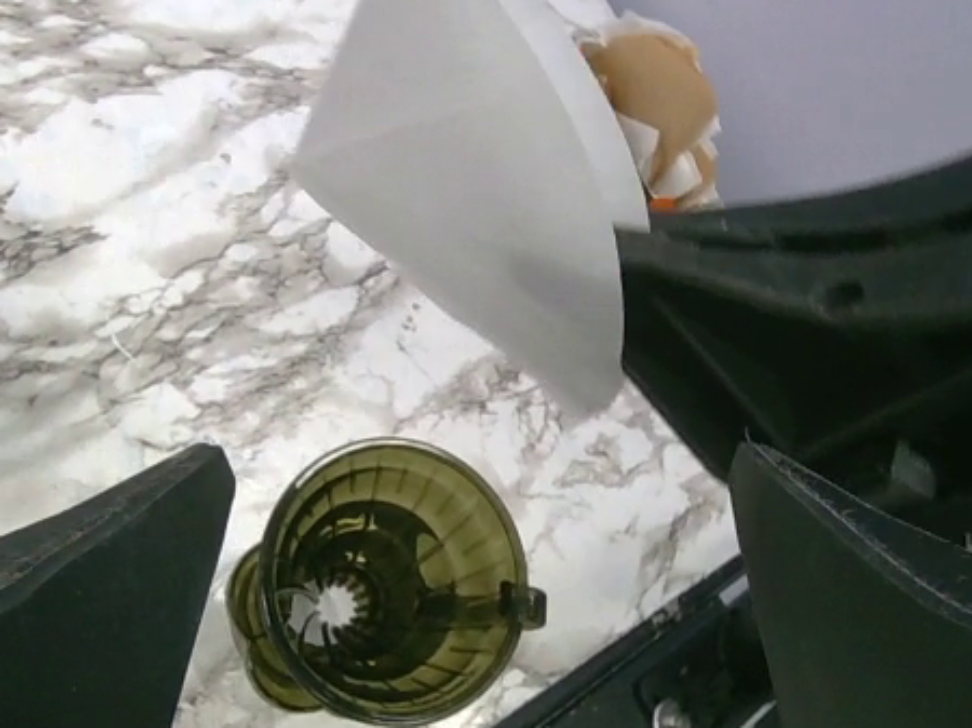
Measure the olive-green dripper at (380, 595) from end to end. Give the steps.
Physical size ≈ 12.6 cm
Edge pixels: (272, 704), (489, 487)
Apparent size = √((489 − 272)² + (704 − 487)²) = 307 px
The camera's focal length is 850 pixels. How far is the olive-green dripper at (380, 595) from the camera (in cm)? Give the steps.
Distance from the camera = focal length × physical size / apparent size = 850 × 12.6 / 307 = 34.9 cm
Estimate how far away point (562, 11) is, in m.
0.832
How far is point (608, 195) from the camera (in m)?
0.181
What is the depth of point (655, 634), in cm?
61.1
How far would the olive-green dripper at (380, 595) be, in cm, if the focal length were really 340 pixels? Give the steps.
Distance from the camera = focal length × physical size / apparent size = 340 × 12.6 / 307 = 14.0 cm
